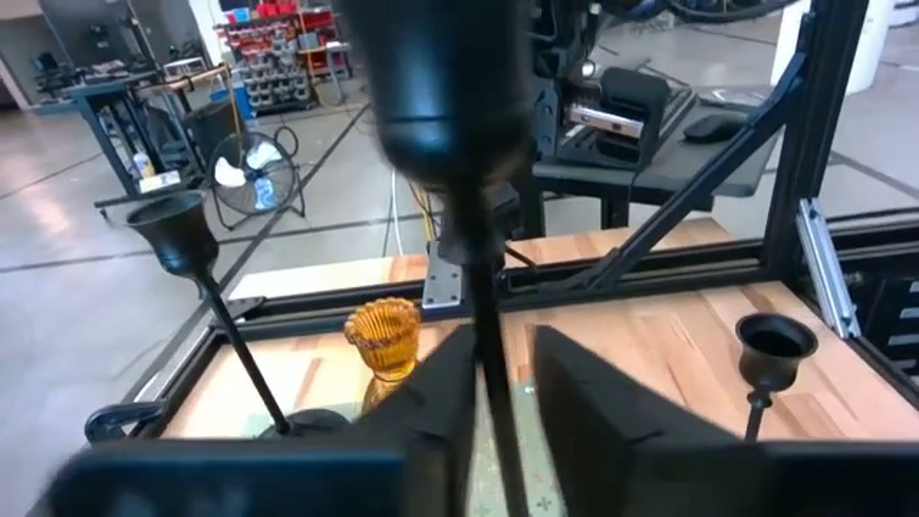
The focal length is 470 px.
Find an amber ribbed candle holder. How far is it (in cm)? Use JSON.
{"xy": [384, 323], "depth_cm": 23.6}
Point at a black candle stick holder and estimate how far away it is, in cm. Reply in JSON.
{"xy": [777, 338], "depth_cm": 22.0}
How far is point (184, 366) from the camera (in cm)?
56.5
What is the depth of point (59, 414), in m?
1.809
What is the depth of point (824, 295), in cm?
49.5
